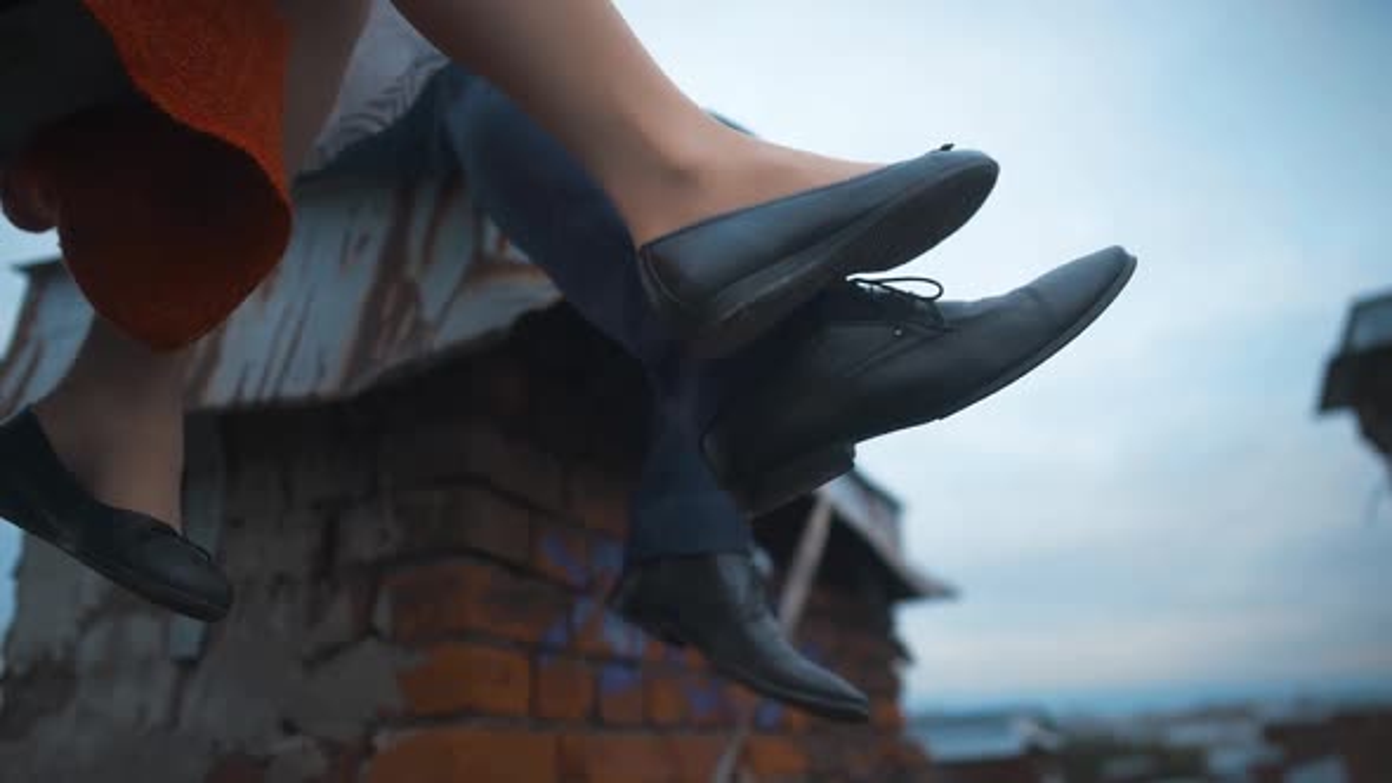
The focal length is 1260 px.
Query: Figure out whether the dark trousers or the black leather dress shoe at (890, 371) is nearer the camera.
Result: The black leather dress shoe
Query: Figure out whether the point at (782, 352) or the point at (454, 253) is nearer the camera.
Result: The point at (782, 352)
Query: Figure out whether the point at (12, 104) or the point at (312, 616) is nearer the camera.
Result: The point at (12, 104)
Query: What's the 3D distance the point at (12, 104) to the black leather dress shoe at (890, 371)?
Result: About 49.3 cm
